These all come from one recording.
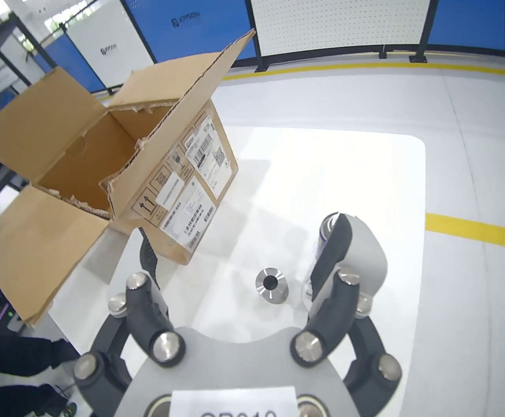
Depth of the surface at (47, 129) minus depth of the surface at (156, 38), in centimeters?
-181.2 cm.
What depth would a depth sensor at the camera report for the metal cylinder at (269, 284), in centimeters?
23.7 cm.
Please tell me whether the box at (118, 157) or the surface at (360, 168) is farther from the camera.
The box at (118, 157).
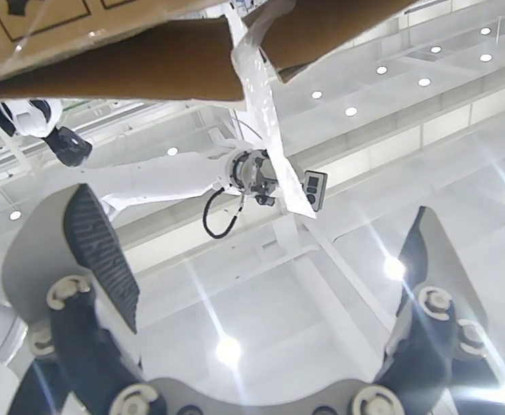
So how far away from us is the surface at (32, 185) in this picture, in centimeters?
707.6 cm.
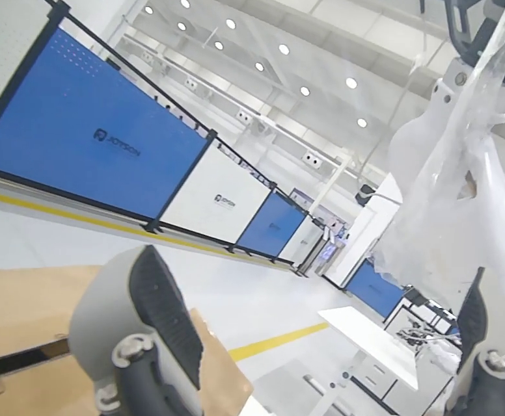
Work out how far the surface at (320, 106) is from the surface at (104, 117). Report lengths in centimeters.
584.7 cm.
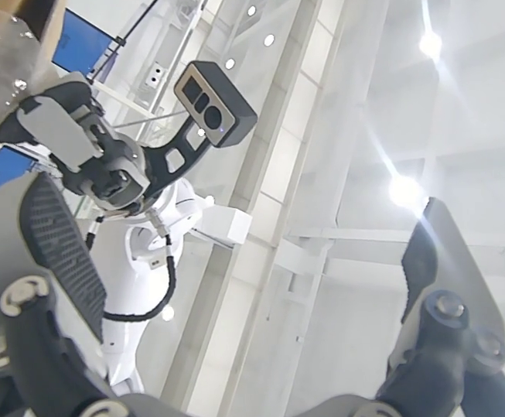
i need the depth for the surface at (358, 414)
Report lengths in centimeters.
6.5 cm.
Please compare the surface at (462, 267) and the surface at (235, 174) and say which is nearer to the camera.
The surface at (462, 267).
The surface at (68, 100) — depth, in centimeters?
20.4 cm.
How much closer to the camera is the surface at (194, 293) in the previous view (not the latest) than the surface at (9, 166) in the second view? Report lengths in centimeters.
413.9 cm.
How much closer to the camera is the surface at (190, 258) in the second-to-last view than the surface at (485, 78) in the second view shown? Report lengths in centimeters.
279.2 cm.
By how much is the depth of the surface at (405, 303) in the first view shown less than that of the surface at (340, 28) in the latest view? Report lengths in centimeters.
660.9 cm.
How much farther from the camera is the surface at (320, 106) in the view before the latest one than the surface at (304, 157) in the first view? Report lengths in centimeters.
705.4 cm.
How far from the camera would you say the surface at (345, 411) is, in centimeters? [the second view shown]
6.1 cm.
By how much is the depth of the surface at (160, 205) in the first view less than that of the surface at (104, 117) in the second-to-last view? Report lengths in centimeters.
223.1 cm.
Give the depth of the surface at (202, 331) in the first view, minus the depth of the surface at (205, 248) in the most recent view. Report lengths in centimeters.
-672.8 cm.
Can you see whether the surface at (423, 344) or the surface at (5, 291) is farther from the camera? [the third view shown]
The surface at (423, 344).
